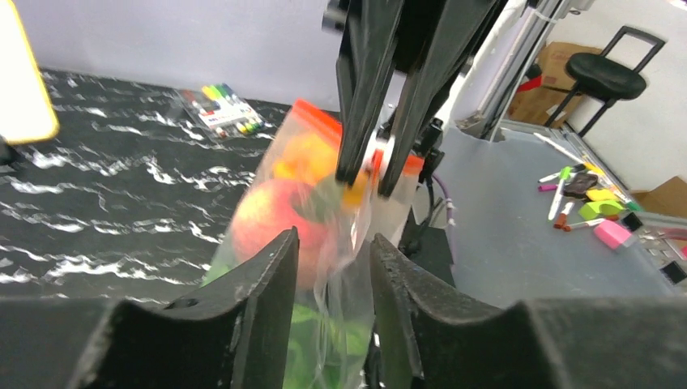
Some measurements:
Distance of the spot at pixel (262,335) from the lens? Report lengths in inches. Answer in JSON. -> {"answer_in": 3.3}
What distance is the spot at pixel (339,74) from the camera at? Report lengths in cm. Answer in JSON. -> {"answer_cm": 17.1}
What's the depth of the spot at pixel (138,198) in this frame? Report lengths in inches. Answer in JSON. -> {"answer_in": 17.7}
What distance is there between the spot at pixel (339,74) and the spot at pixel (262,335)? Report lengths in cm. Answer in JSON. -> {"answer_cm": 12.9}
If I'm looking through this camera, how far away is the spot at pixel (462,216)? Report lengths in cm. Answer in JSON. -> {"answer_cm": 55.6}
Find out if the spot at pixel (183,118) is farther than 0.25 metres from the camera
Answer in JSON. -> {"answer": true}
